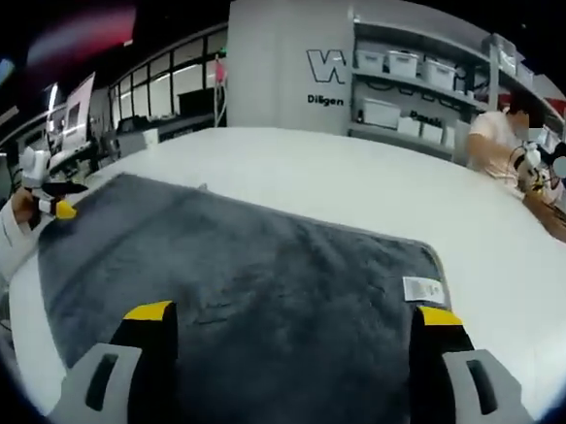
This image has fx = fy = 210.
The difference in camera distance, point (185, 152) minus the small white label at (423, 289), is 17.9 in.
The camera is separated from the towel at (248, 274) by 7.6 in.
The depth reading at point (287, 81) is 88.8 in.
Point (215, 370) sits 4.3 in from the camera.
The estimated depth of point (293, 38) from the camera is 75.4 in.
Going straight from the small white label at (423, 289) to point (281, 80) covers 109.0 in.
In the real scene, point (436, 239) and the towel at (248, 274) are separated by 10.5 in, point to point.
